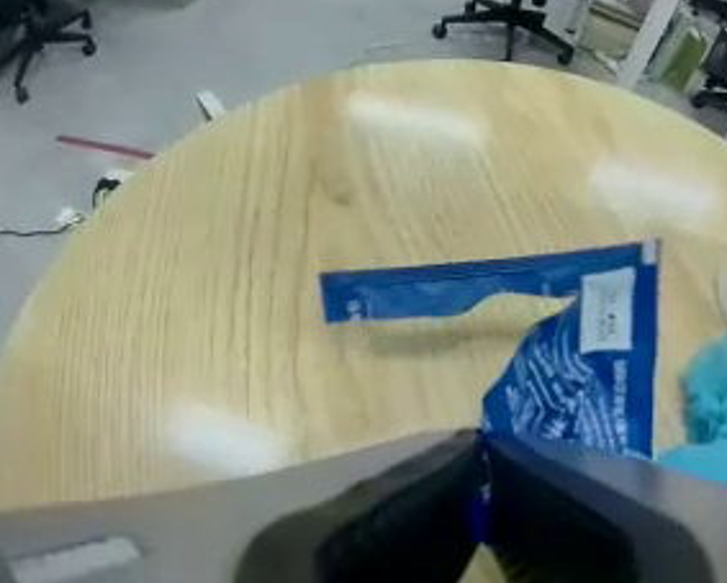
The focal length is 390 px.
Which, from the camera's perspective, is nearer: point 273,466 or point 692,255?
point 273,466

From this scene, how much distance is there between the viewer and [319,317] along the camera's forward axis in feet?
0.578

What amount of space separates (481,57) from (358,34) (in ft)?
1.872

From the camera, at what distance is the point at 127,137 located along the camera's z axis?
1.287 m

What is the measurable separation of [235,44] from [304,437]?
186.1 cm

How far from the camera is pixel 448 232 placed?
0.194 metres

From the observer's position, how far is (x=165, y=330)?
0.177 m

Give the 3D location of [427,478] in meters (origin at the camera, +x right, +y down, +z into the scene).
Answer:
(0.013, 0.043, 0.085)

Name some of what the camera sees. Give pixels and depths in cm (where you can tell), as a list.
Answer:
- blue foil wrapper (545, 332)
- round wooden table (268, 291): 18.4 cm

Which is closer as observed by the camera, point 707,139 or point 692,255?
point 692,255

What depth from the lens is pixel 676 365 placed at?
0.491ft

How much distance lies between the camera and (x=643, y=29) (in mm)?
746

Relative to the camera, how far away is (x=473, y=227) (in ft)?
0.640

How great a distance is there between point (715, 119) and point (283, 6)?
2323 mm

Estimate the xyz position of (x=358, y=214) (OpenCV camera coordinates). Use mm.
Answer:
(-3, -40, 202)

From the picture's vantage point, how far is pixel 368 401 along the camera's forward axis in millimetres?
158

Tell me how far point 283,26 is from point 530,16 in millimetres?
1156

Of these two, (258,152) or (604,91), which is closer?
(258,152)
